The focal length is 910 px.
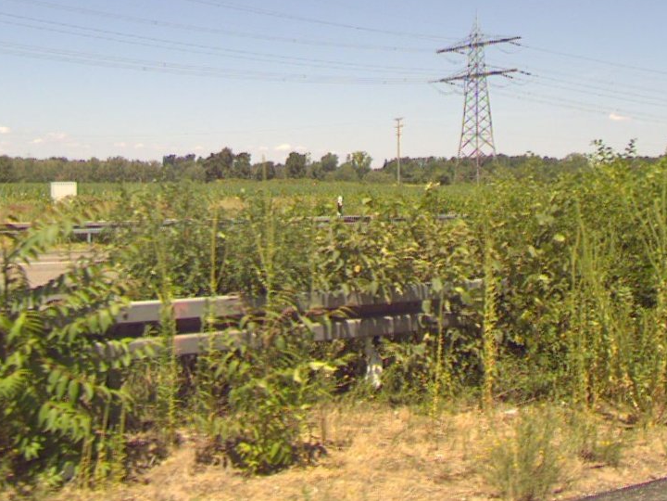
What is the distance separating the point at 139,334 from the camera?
187 inches

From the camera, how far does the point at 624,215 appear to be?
7.00 m

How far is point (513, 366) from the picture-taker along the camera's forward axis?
611 cm

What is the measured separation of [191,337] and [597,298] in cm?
256

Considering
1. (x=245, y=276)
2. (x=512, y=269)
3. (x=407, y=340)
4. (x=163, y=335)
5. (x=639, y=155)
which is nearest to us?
(x=163, y=335)

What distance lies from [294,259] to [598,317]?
6.12 feet

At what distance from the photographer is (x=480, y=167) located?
7.92m

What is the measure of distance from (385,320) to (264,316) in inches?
52.6

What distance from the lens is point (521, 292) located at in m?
6.32

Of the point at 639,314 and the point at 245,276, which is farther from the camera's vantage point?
the point at 639,314

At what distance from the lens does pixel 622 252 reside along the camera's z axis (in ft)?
22.3

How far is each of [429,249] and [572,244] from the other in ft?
3.03

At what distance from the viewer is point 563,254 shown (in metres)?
6.39

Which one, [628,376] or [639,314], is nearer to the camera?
[628,376]

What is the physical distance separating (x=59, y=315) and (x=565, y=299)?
3320mm

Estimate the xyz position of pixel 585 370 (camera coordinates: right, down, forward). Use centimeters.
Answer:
(152, 69, 595)

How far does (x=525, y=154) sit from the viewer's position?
7.90 meters

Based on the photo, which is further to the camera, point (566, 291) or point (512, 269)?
point (512, 269)

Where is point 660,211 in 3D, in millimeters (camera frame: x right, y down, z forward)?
(2088, -262, 6250)

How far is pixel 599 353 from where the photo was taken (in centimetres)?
583

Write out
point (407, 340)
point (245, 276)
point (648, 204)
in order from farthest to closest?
point (648, 204)
point (407, 340)
point (245, 276)

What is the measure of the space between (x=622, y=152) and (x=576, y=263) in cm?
231

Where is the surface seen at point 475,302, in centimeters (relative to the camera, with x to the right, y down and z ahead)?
(89, 31, 606)
